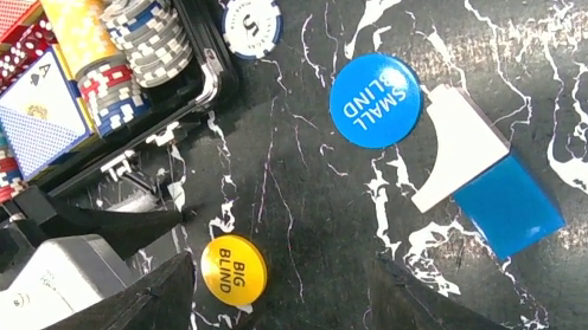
The yellow Big Blind button @ (234, 270) is to the right of the end effector, true? (Y/N) Answer: N
Along the gripper's pointing direction, how far is the fingertip plane from the yellow Big Blind button @ (234, 270)? Reply in plain English. Answer: Ignoring sideways offset, the yellow Big Blind button @ (234, 270) is ahead of the fingertips along the approach axis by 3.5 inches.
left shift needed to align gripper with the blue button @ (376, 103)? (Y/N) Answer: N
